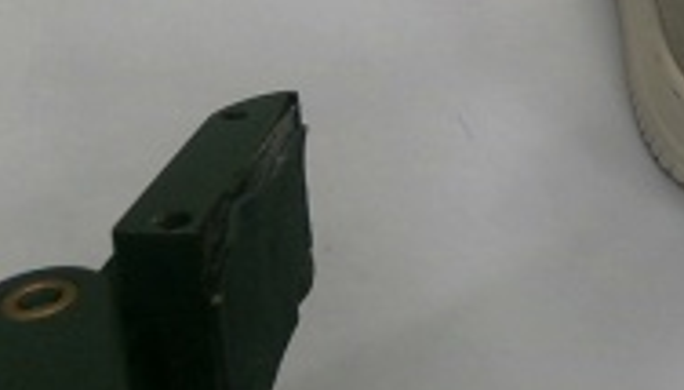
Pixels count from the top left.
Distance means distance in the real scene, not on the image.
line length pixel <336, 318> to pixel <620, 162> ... 0.071 m
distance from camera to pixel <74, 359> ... 0.070 m
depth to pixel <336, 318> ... 0.147 m
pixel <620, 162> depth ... 0.167 m
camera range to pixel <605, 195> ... 0.163 m
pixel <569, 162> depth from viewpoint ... 0.166 m
